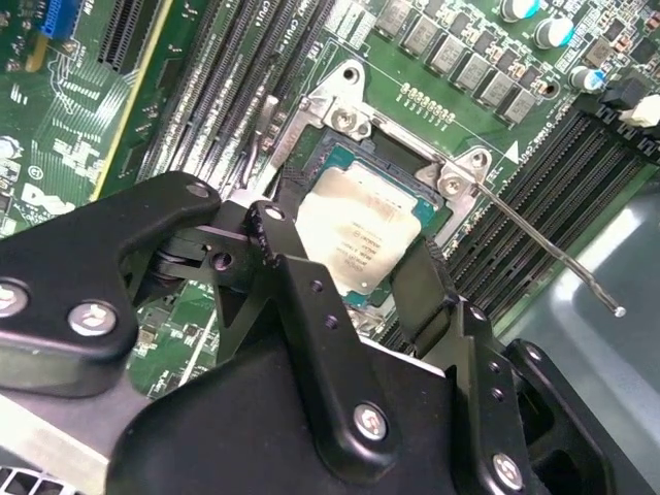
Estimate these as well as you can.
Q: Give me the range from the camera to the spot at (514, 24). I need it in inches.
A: 5in
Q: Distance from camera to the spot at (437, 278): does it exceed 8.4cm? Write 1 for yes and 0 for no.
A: 1
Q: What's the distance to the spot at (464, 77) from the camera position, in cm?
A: 13cm
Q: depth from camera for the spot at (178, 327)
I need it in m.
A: 0.18m
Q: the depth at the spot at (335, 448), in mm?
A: 59mm
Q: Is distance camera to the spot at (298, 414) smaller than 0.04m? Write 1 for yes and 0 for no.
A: 0
